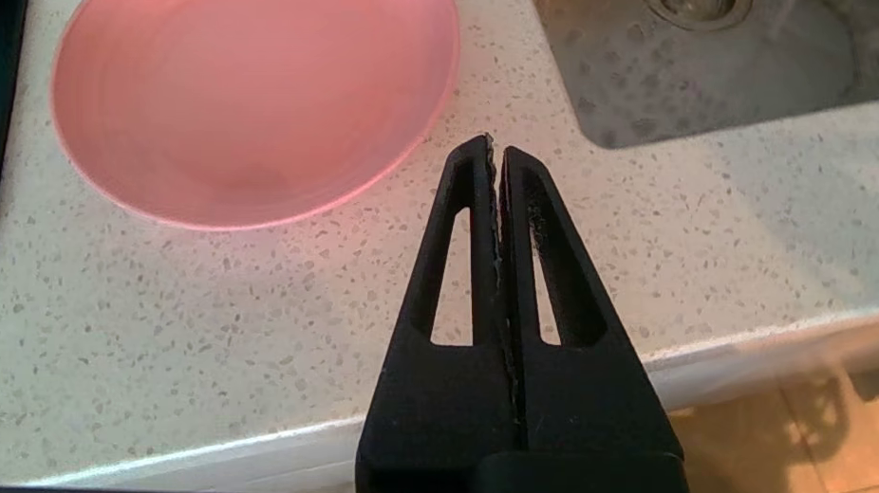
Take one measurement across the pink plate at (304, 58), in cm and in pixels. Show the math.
True size ≈ 20.5 cm
Edge pixels: (52, 100), (458, 34)
Size in pixels = sqrt((458 - 52)^2 + (100 - 34)^2) = 411 px
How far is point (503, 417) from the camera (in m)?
0.078
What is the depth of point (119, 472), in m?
0.249
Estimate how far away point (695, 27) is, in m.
0.588
